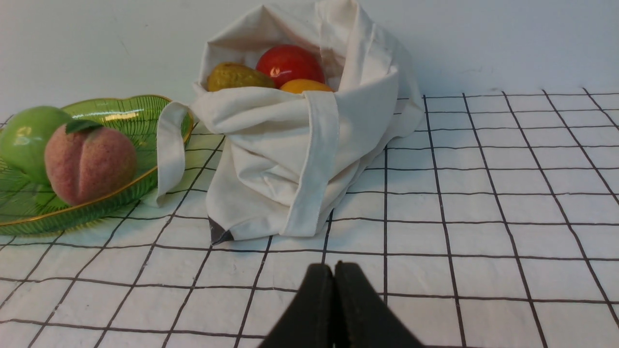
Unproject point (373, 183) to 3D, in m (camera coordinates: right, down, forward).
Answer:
(0.063, 0.005, 0.435)

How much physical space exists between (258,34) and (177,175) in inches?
8.25

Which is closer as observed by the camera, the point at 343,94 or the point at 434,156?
the point at 343,94

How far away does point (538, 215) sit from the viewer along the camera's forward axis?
38.0 cm

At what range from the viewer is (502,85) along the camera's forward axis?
0.61 meters

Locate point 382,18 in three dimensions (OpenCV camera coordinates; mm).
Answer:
(95, -207, 567)

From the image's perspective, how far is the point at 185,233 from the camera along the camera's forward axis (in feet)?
1.28

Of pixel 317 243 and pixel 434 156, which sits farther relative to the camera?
pixel 434 156

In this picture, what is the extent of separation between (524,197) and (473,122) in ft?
0.51

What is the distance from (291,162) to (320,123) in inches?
2.09

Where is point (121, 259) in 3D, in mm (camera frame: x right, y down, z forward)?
(-156, 67, 366)

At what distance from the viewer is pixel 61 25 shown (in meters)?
0.59

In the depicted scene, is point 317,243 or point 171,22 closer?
point 317,243

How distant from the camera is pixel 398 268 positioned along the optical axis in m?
0.34

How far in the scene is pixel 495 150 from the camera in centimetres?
47.6

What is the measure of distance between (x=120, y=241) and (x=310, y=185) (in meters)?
0.17

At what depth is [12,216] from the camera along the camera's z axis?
426 millimetres

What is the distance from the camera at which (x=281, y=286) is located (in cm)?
33.1

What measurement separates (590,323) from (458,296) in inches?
3.27

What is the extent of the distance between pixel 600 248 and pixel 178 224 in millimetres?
351

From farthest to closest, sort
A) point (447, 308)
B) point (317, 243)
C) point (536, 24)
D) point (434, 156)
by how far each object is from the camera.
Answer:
1. point (536, 24)
2. point (434, 156)
3. point (317, 243)
4. point (447, 308)

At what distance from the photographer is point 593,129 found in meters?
0.50

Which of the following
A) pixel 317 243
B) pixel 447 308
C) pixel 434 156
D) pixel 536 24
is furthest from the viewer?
pixel 536 24
